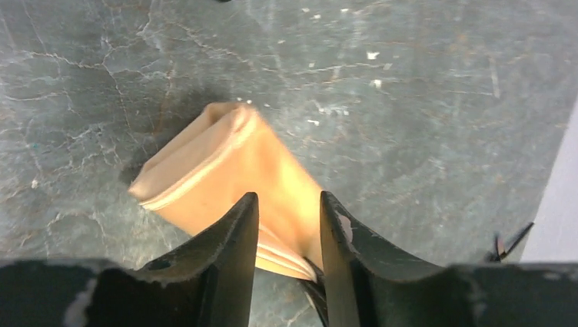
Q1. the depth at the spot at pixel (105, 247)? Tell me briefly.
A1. 18.6 cm from the camera.

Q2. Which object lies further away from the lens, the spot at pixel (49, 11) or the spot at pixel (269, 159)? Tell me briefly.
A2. The spot at pixel (269, 159), by depth.

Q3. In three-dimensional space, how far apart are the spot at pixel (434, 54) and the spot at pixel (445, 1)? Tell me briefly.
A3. Straight line: 4.9 cm.

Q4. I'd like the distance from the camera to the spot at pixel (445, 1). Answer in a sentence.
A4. I'd say 30.6 cm.

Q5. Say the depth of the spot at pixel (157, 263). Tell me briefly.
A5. About 7.6 cm.

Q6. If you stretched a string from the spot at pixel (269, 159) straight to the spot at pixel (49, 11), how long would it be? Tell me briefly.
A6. Approximately 13.7 cm.

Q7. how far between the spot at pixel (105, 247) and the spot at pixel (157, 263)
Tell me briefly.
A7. 13.5 cm

